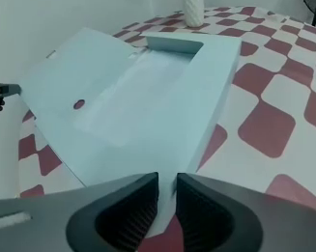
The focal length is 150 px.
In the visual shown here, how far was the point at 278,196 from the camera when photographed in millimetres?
129

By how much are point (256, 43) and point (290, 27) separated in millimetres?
221

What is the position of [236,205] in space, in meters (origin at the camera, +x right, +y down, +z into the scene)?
(0.037, 0.040, 0.063)

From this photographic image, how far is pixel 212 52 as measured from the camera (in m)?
0.198

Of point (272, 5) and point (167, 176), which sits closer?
point (167, 176)

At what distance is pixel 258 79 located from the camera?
22.7 centimetres

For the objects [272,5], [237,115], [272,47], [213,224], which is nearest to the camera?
[213,224]

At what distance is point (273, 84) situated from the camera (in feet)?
0.693

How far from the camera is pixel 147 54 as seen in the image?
34.2 centimetres

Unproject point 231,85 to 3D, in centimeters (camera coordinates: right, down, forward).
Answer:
(13.2, -7.0, 23.7)

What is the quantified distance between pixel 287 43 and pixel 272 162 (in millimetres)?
351

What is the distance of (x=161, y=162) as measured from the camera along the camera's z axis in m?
0.134

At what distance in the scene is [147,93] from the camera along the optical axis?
10.39 inches

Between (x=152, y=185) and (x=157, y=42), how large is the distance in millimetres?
322

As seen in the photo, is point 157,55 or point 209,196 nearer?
point 209,196

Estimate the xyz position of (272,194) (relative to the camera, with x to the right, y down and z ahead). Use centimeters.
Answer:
(12.5, 8.1, 13.2)

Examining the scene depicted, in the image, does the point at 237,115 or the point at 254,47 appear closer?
the point at 237,115

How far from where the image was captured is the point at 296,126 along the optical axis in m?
0.161

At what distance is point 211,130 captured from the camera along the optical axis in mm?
174

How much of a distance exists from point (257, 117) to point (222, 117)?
0.173ft

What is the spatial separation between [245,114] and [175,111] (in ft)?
0.404

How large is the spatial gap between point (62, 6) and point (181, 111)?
1039 millimetres

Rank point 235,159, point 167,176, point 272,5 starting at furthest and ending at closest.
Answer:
point 272,5 → point 235,159 → point 167,176
